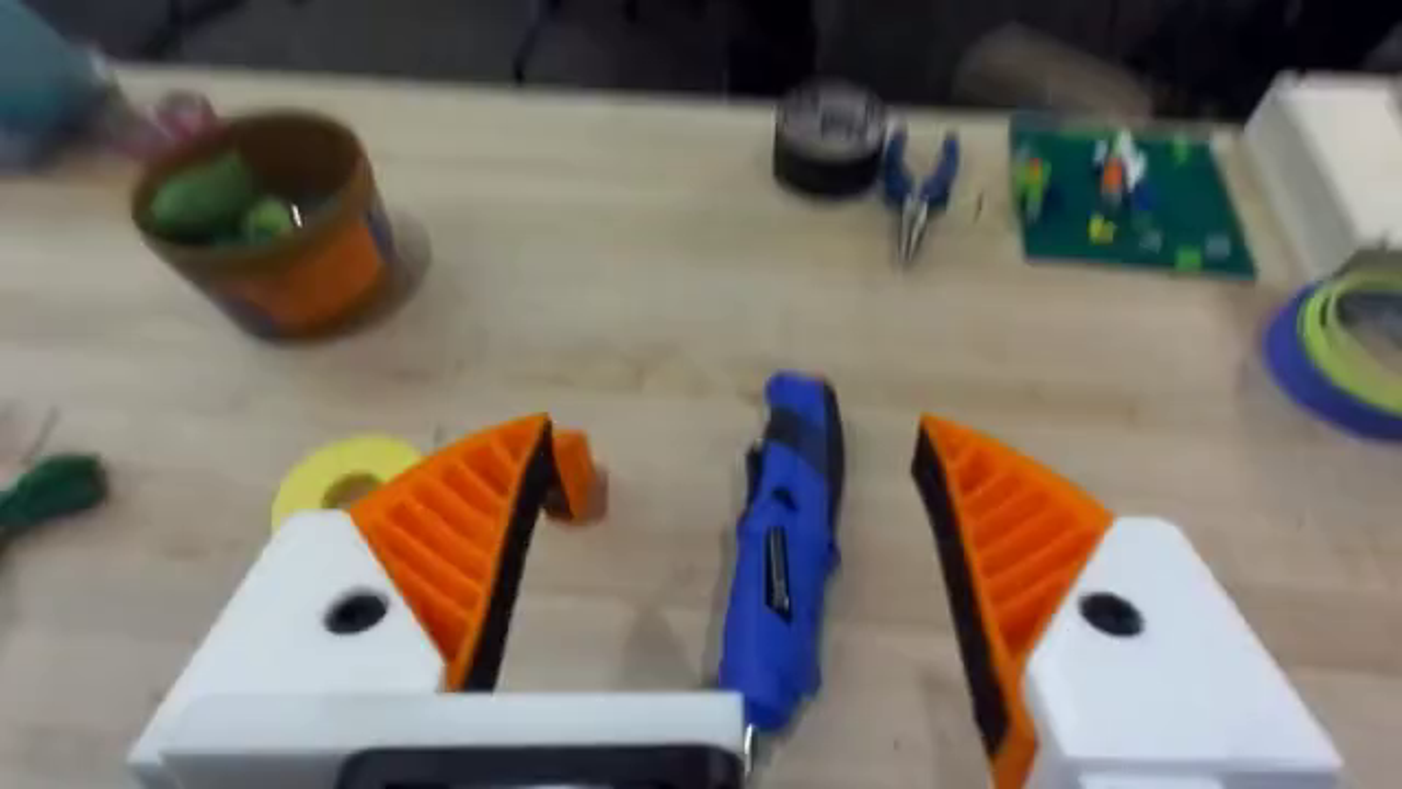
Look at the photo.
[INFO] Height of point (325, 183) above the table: 4 cm.
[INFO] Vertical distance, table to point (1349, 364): 3 cm.
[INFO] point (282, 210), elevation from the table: 5 cm.
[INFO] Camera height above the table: 43 cm.
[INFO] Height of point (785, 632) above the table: 4 cm.
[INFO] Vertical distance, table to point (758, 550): 4 cm.
